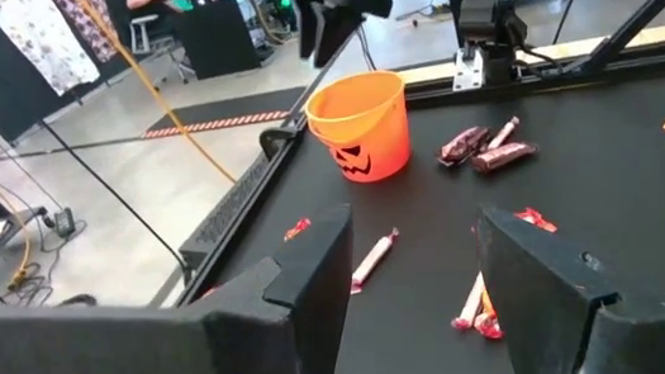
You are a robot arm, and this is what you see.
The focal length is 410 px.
sideways move to the orange bucket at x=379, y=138 (millimeters): left: 10
the brown-red candy bar at x=497, y=157 offset from gripper (L/R) (millimeters): right: 143
distance from camera to the brown-red candy bar at x=497, y=157 (millimeters): 533
jaw tips to the orange bucket forward along the gripper's axis (millimeters): 434
